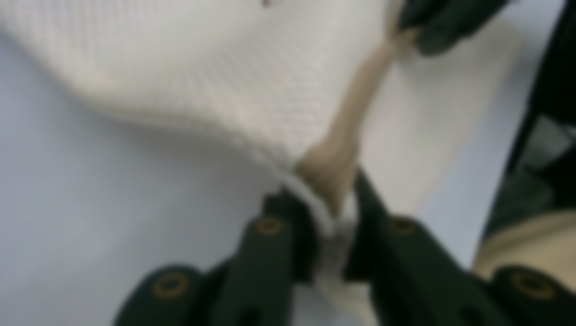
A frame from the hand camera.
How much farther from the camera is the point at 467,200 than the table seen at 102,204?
1.8 in.
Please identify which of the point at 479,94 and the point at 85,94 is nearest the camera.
The point at 85,94.
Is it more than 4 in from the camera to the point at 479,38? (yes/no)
Yes.
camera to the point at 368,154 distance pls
5.3 in.
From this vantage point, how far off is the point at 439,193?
6.1 in.
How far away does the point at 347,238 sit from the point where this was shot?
3.0 in.
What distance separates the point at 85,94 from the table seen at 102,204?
1.7 in.
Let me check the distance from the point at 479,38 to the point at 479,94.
2.2 in.
